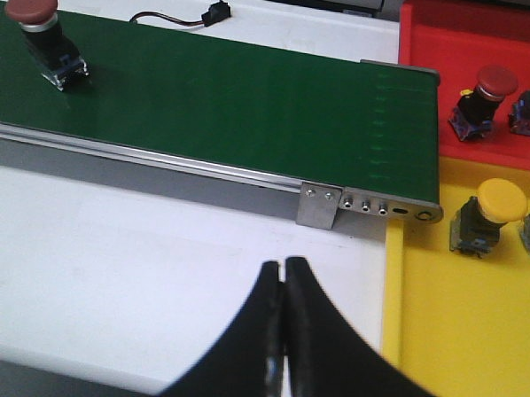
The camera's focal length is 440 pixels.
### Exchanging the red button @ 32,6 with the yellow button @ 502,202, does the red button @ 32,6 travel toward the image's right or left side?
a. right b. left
a

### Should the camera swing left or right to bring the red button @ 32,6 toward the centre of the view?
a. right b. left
b

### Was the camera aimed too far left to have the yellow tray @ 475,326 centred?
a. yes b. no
a

